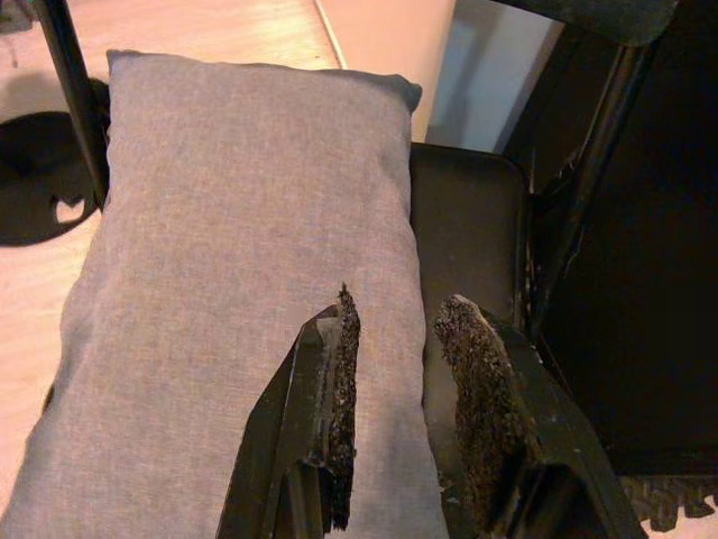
Prompt: What depth would a depth sensor at the camera report for pixel (254, 521), in millimeters? Number only.
Response: 62

Prompt: Tell me if pixel (109, 110) is nearer to the camera than 200 millimeters.
Response: Nope

Prompt: How far back from the lens is pixel (15, 246), in millimeters? Number only.
Response: 853

Prompt: What depth would a depth sensor at the camera report for the spot near (466, 212), in millimeters? Number only.
Response: 456

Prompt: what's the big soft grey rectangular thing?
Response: a grey pillow or cushion

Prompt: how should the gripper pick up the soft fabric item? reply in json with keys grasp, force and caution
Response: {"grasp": "pinch a corner or a fold along the edge", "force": "gentle but firm enough that the fabric doesn't slip", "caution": "lift slowly and keep clear of the chair frame"}

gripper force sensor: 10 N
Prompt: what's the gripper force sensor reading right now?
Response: the gripper force sensor reads 10 N.

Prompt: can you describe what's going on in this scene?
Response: a grey cushion is lying on a black chair, with the two dark, rough-padded gripper fingers reaching in over it from the bottom. there's a pale floor around it, with a round black object on the left and a dark area on the right.

